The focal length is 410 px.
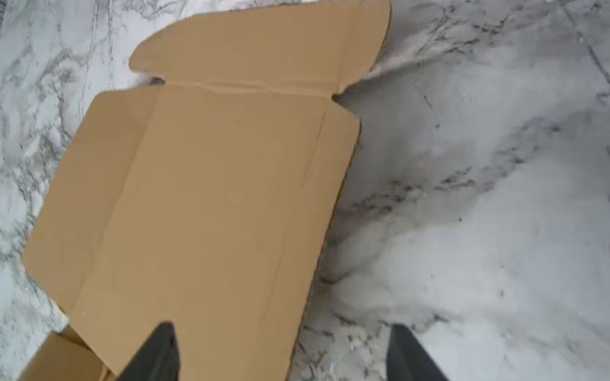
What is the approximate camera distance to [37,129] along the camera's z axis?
44.9 centimetres

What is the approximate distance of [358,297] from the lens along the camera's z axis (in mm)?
188

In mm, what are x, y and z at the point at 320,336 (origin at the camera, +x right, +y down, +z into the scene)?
(6, 59, 198)

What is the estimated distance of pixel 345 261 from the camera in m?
0.193

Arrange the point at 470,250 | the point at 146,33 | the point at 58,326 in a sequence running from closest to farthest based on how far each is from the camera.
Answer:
the point at 470,250, the point at 146,33, the point at 58,326

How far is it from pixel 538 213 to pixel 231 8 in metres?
0.210

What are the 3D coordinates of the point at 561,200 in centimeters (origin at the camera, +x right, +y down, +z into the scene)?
(8.5, 0.2, 14.4)

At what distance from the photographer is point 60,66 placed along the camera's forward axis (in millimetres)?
434

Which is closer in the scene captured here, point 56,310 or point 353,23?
point 353,23

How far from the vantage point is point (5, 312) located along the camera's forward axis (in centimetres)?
43.5

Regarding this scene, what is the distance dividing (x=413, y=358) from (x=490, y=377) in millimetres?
84

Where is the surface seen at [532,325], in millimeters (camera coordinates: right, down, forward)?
(74, 40, 148)

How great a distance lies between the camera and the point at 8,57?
554mm

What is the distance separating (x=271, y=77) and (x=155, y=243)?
98 mm

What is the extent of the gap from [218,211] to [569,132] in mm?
140

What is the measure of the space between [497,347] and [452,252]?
0.102 ft

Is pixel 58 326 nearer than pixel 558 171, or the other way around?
pixel 558 171

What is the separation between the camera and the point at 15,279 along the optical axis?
429mm

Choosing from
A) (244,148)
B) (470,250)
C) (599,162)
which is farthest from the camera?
(244,148)

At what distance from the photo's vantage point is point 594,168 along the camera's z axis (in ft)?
0.454

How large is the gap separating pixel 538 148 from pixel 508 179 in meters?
0.014

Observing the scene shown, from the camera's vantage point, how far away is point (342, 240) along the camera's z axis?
19.5 centimetres

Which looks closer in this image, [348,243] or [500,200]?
[500,200]
